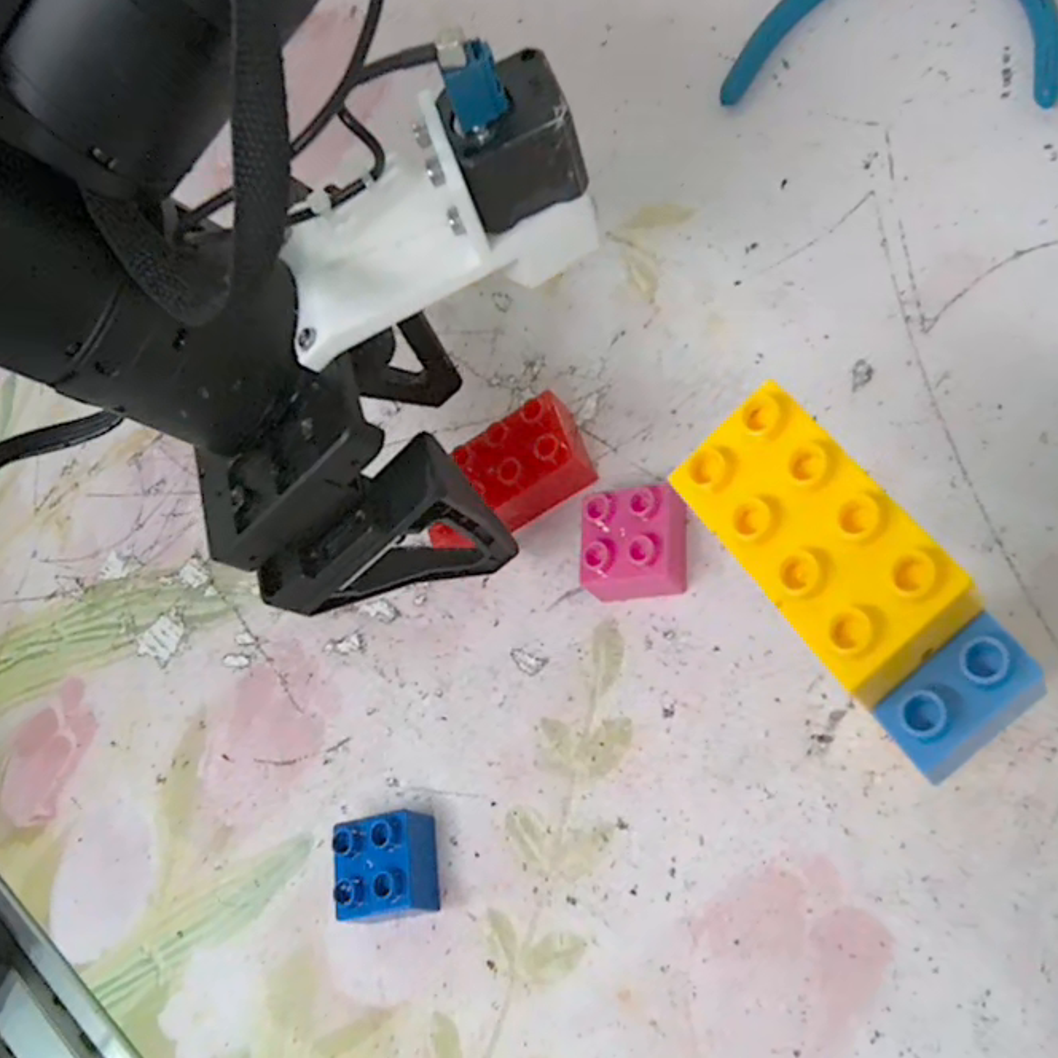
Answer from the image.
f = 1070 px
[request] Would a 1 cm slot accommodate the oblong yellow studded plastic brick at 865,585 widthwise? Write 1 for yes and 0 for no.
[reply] 0
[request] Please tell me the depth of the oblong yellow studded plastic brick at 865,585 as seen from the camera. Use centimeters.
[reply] Approximately 22.0 cm.
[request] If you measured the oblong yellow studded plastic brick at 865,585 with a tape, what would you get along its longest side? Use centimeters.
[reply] Around 6.6 cm long.
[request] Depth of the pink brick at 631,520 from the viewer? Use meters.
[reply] 0.362 m from the camera.
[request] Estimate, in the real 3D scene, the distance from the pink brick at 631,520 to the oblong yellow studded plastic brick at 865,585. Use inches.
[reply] Close to 5.8 in.
